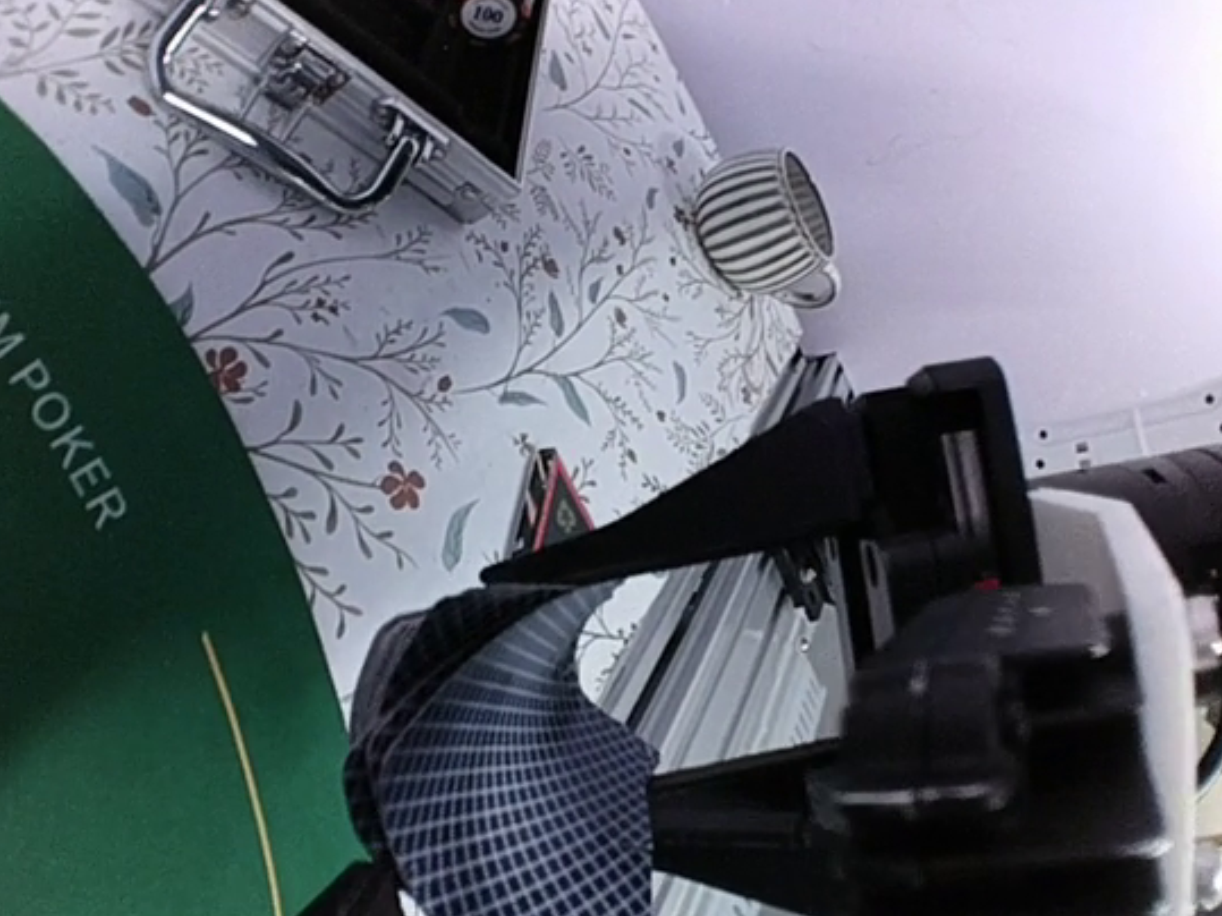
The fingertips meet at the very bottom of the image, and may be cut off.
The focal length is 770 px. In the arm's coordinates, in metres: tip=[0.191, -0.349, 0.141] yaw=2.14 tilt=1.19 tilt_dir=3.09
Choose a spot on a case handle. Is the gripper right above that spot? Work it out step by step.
Case handle: pixel (411, 146)
Going straight down, the gripper lands at: (528, 894)
Error right in the picture: about 0.015 m (as if seen from straight overhead; perspective puts the point's pixel left of the landing spot)
Error up in the picture: about 0.233 m
Picture right, in the arm's axes = (cos(yaw), sin(yaw)) = (cos(2.14), sin(2.14)) = (-0.539, 0.842)
Picture up, in the arm's axes = (-sin(yaw), cos(yaw)) = (-0.842, -0.539)
Move = error right * picture right + error up * picture up = 0.015 * (-0.539, 0.842) + 0.233 * (-0.842, -0.539) = (-0.204, -0.113) m
Target = tip + move = (0.191, -0.349) + (-0.204, -0.113) = (-0.013, -0.462) m
Length of the move = sqrt((-0.204)^2 + (-0.113)^2) = 0.233 m
Lined up (within 0.02 m)? 0.233 >= 0.02, so no
